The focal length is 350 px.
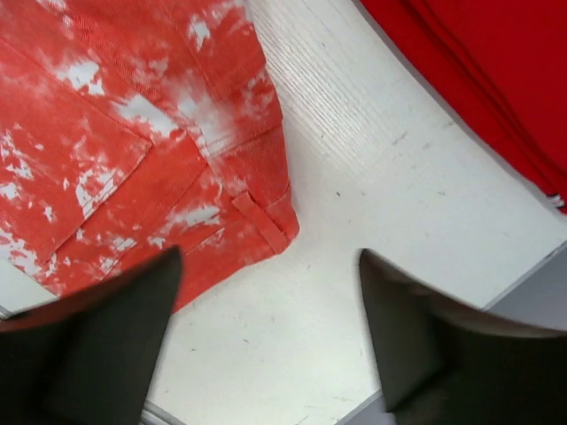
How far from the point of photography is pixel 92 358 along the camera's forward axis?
0.081 m

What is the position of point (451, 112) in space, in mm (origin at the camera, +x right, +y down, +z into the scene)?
(133, -83, 274)

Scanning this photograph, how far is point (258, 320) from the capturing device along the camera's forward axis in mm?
336

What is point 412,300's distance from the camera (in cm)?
9.2

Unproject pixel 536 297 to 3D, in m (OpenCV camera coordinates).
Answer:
(0.243, 0.077, 0.330)

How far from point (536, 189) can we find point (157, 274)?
0.317 m

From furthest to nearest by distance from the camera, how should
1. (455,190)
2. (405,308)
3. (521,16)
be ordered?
(455,190) > (521,16) > (405,308)

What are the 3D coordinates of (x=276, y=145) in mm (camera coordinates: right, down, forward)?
(-5, -56, 268)

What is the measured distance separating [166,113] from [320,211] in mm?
146

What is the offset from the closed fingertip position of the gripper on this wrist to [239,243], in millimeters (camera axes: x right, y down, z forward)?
(-31, 6, 147)

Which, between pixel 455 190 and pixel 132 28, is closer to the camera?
pixel 132 28

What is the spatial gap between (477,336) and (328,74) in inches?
9.47

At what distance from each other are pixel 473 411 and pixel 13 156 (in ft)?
1.083

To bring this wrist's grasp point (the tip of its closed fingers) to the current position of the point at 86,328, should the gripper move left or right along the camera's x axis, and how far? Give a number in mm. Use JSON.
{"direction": "left", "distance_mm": 38}

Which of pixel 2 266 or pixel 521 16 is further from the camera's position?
pixel 2 266

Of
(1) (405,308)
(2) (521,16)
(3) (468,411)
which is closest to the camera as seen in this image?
(3) (468,411)

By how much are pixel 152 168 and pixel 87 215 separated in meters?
0.072

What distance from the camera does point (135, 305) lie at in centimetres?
10.4

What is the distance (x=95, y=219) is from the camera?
287 millimetres

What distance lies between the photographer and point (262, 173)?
271mm

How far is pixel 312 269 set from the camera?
1.046ft

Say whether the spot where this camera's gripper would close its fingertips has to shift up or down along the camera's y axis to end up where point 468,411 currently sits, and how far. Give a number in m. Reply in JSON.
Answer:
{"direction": "down", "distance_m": 0.022}

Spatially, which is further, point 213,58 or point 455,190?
point 455,190

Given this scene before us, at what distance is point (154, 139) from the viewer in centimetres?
26.5

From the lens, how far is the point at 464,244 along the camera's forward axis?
312 millimetres

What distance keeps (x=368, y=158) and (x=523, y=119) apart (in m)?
0.113

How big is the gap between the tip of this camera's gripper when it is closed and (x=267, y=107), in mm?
146
